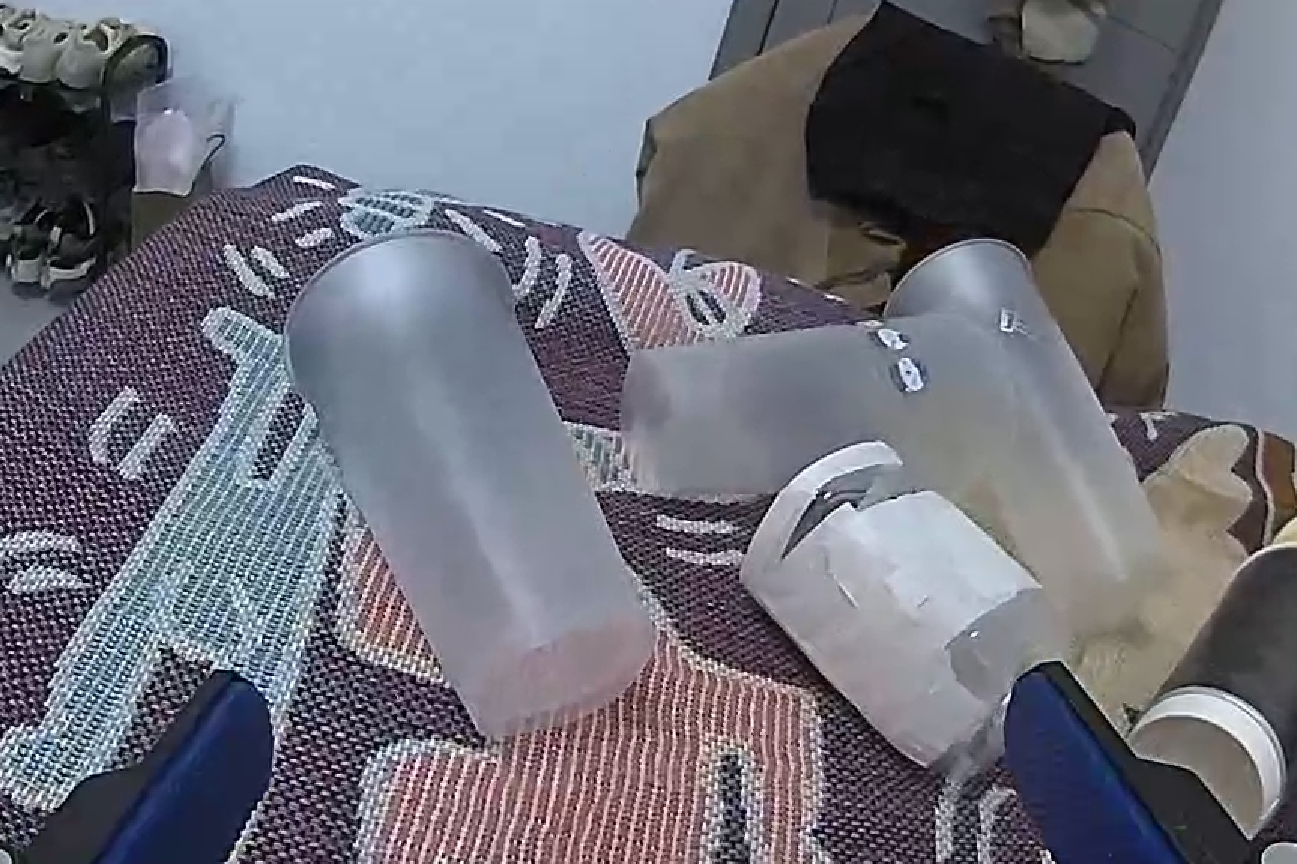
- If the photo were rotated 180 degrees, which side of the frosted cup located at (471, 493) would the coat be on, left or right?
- left
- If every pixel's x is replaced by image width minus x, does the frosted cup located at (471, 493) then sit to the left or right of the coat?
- right
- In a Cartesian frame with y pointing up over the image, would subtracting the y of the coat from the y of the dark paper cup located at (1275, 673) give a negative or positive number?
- negative
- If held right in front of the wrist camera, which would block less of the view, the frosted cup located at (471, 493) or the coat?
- the frosted cup
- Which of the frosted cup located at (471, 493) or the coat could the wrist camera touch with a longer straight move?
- the coat
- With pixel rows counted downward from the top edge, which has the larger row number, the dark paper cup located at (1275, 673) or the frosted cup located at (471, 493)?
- the dark paper cup
